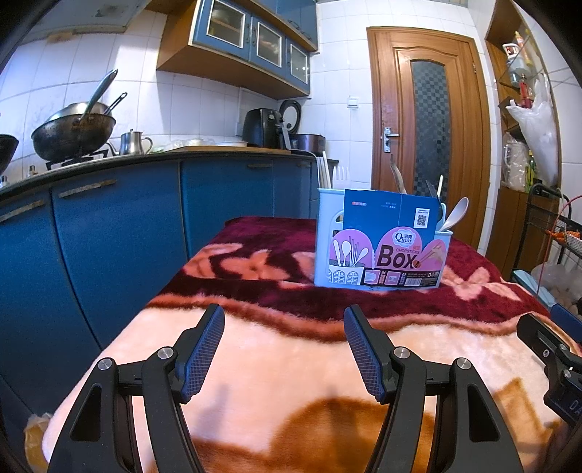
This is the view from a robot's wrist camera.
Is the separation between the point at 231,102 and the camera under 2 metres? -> yes
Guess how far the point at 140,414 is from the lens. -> 0.09 metres
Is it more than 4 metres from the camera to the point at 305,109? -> no
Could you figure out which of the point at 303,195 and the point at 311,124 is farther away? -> the point at 311,124
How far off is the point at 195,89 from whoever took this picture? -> 1.00 metres
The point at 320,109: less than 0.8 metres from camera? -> no
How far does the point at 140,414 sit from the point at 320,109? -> 1.82 metres
